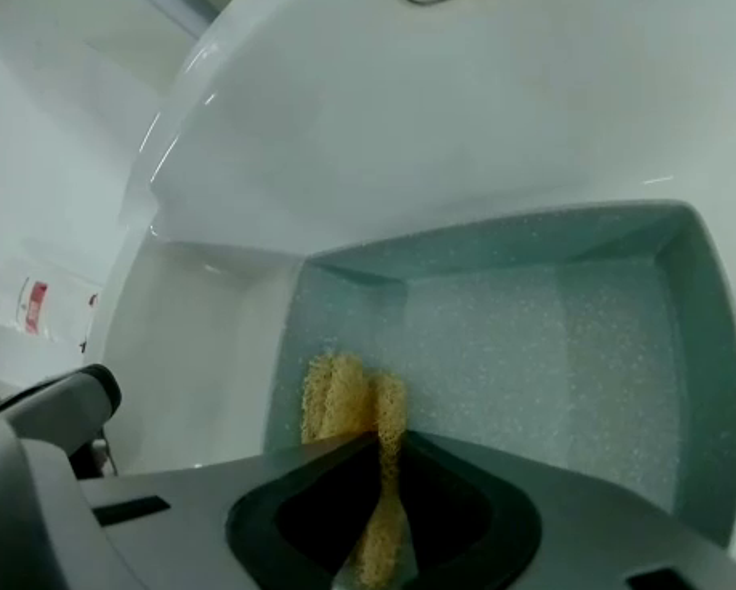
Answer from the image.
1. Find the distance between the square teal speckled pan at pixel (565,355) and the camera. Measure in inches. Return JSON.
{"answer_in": 3.3}
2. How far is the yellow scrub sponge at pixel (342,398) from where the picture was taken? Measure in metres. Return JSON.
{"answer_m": 0.108}
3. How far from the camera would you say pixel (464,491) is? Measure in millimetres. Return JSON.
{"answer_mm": 57}
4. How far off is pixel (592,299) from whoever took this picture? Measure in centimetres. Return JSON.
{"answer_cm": 8.4}
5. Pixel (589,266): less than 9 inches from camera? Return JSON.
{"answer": true}
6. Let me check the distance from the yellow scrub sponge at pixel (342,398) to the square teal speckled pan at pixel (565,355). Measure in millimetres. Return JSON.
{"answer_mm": 104}
